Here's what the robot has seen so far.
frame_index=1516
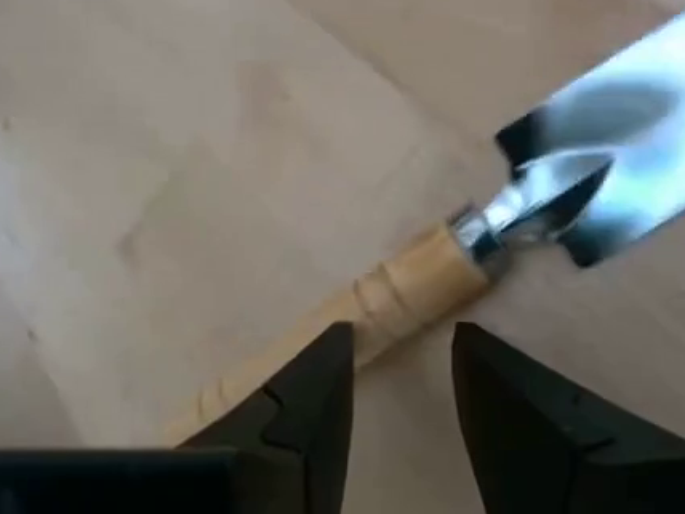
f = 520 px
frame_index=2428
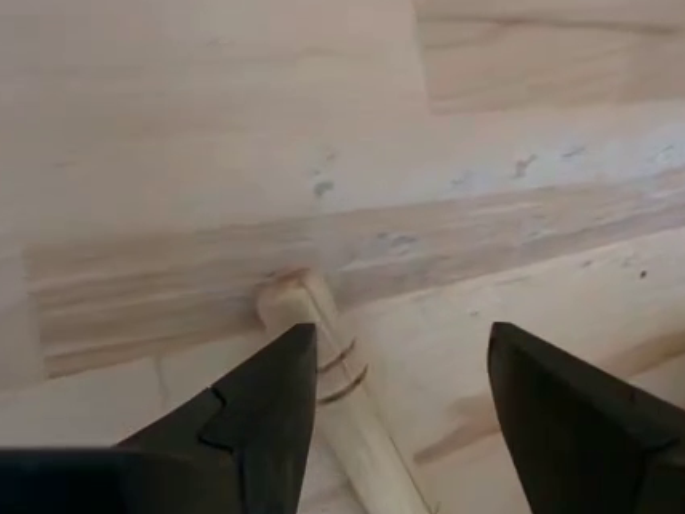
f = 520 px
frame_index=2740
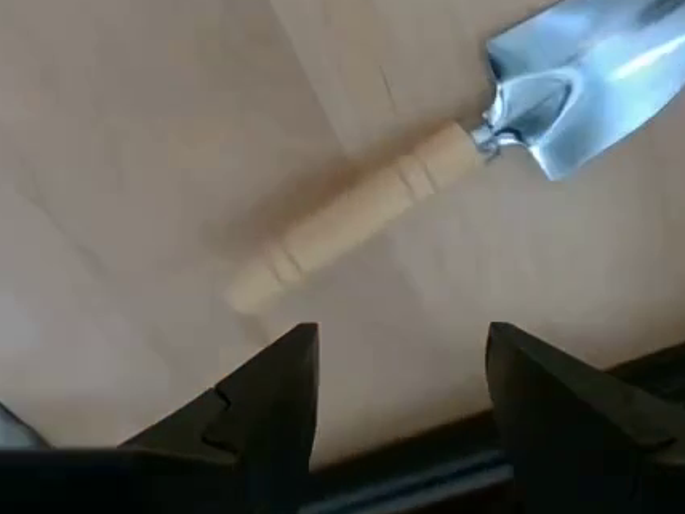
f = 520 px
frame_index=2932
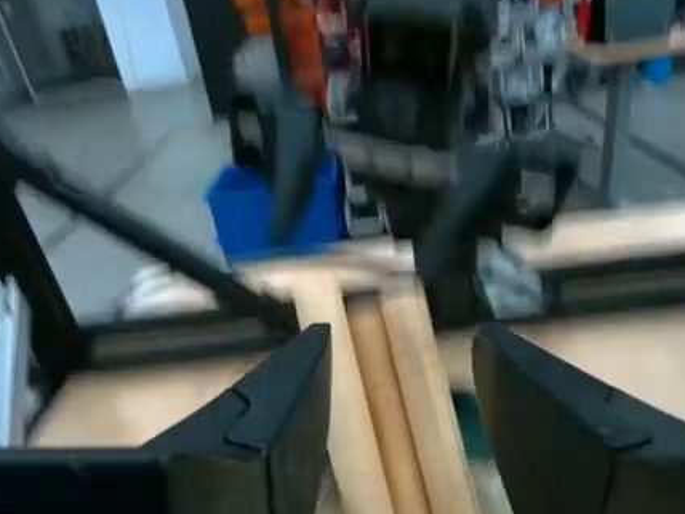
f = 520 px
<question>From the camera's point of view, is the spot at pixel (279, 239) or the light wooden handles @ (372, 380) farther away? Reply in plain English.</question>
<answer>The spot at pixel (279, 239), I'd say.</answer>
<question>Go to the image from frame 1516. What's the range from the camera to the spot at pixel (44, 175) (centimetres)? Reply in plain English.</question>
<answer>Somewhere near 18 cm.</answer>
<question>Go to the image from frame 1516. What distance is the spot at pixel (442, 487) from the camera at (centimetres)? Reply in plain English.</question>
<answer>I'd say 11 cm.</answer>
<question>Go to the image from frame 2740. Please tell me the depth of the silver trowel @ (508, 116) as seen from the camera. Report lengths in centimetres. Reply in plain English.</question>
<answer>Its depth is about 16 cm.</answer>
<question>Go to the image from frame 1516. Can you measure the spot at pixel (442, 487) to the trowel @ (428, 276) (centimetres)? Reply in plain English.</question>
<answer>It comes to 4 cm.</answer>
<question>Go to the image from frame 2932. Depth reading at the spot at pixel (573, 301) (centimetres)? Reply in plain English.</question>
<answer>45 cm.</answer>
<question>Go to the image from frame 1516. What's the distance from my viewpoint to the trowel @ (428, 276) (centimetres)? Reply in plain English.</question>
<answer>I'd estimate 10 cm.</answer>
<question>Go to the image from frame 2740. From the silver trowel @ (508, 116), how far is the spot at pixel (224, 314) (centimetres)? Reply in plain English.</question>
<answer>13 cm or so.</answer>
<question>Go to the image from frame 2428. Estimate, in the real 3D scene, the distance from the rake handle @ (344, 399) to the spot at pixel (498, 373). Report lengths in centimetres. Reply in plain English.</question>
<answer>They're about 4 cm apart.</answer>
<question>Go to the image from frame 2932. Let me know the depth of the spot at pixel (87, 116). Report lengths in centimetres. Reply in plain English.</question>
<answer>I'd estimate 520 cm.</answer>
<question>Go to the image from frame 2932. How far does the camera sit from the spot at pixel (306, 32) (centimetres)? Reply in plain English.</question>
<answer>The depth is 222 cm.</answer>
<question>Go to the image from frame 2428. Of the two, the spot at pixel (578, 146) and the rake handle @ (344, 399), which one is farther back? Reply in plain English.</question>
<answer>My answer is the spot at pixel (578, 146).</answer>
